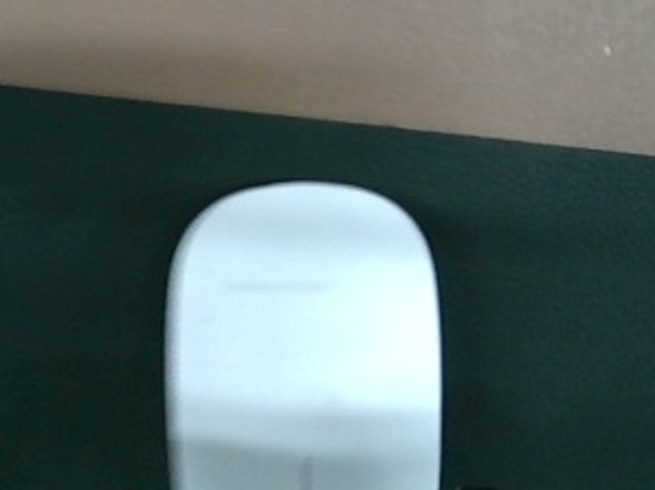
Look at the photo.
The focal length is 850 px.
Along the camera's viewing axis, the white mouse at (304,394) is 18.5 cm out.
From the lens, point (148,440) is about 21.0 cm away.
Straight-line distance, the white mouse at (304,394) to the square black mat at (12,310): 7.4 cm.
The square black mat at (12,310) appears at a camera distance of 20.0 cm.
Point (286,27) is at a depth of 18.4 cm.
The camera is separated from point (49,315) by 20.1 cm.
Point (304,277) has a depth from the camera of 18.3 cm.
Seen from the camera, point (60,308) lies at a depth of 20.0 cm.
